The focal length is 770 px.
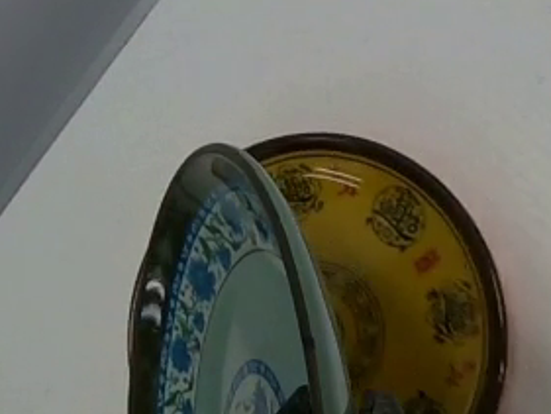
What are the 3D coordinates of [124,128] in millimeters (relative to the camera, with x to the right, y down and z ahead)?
(-64, -32, 350)

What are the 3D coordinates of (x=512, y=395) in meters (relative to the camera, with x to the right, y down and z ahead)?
(0.084, 0.066, 0.259)

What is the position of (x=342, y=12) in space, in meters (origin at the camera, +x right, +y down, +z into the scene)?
(0.027, -0.074, 0.310)

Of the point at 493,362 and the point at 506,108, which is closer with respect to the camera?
the point at 493,362

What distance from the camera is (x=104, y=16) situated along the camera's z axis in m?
0.361

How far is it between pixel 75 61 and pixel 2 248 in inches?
3.58

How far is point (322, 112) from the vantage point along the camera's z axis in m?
0.308

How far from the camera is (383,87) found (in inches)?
11.72

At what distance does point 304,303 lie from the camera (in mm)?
130

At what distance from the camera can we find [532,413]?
25.5 cm

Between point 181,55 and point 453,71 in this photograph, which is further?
point 181,55

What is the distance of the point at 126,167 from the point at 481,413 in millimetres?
187

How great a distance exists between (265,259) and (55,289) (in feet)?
0.666

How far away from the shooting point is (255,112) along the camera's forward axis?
32.1 centimetres

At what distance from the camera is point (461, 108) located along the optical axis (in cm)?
28.3

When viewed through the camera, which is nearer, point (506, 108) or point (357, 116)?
point (506, 108)

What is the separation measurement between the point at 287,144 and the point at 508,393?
4.74 inches

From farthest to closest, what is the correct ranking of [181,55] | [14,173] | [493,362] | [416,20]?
[14,173], [181,55], [416,20], [493,362]

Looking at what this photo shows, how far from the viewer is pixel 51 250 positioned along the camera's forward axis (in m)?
0.359

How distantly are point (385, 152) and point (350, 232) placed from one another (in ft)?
0.106

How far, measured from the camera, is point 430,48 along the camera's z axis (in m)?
0.292

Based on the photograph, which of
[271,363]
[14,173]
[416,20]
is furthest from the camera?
[14,173]

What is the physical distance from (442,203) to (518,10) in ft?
0.260
